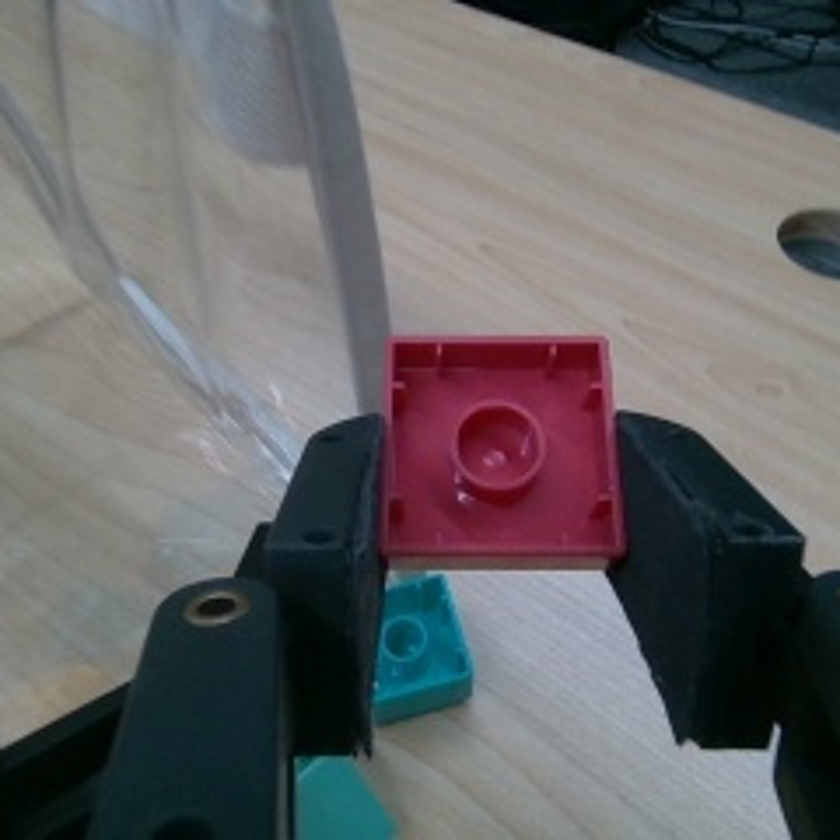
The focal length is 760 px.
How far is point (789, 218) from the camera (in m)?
0.348
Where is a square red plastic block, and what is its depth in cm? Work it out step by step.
Position in the image: (498, 404)
Edges: (504, 337), (504, 568)
Span in the image = 568 - 337 = 231 px
Real span: about 3.2 cm
Depth = focal length * real span / span in the image = 760 * 3.2 / 231 = 10.5 cm
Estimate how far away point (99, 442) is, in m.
0.283
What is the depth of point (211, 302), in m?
0.327
